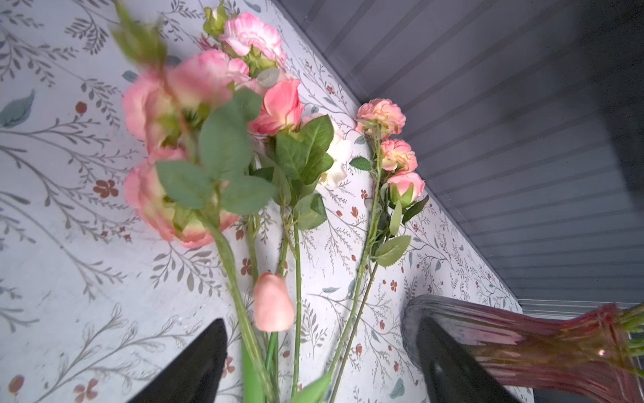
- How far forward along the tool axis does the green flower stem at pixel (204, 220) sit relative to the gripper's fingertips?
(A) 7.4 cm
(B) 2.9 cm
(C) 1.8 cm
(D) 4.7 cm
- A
- For alignment with the green flower stem at pixel (204, 220), is a left correction of the hand required?
(A) No
(B) Yes
- B
